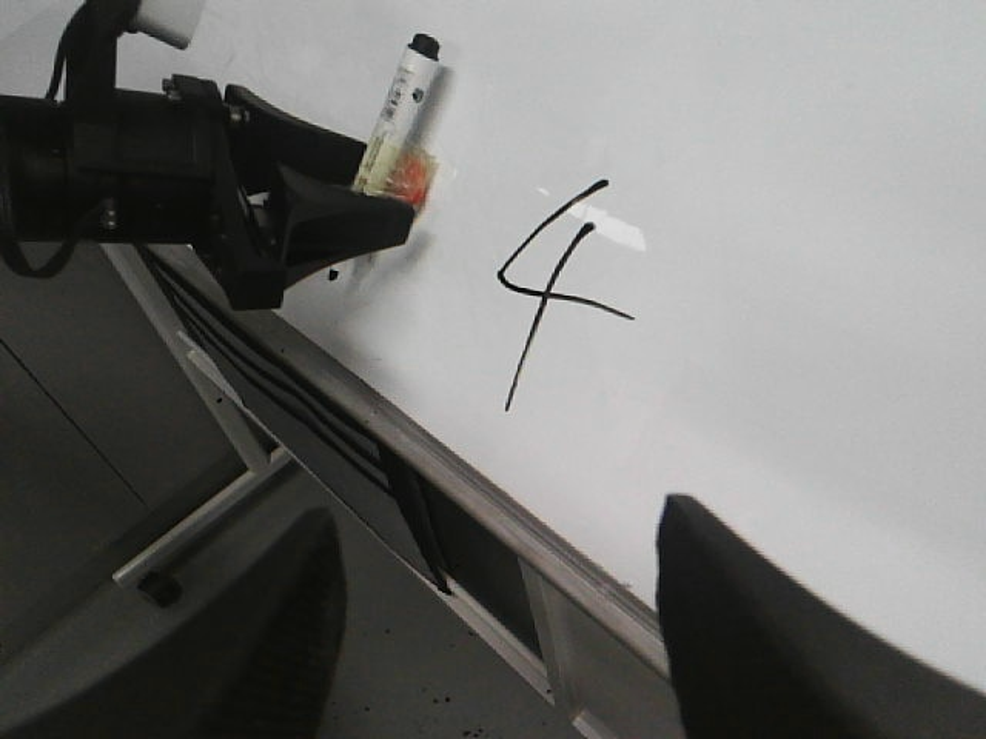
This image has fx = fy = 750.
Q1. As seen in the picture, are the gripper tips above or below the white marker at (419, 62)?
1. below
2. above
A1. 1. below

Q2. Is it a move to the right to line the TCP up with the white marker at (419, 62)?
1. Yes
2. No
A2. 2. No

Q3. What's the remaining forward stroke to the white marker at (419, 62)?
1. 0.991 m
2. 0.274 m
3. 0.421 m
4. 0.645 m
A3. 2. 0.274 m

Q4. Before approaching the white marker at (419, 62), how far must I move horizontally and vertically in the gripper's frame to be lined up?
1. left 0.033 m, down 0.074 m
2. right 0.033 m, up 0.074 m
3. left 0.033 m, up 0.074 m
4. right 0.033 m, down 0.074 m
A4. 3. left 0.033 m, up 0.074 m

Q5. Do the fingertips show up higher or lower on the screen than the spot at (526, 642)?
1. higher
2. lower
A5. 1. higher

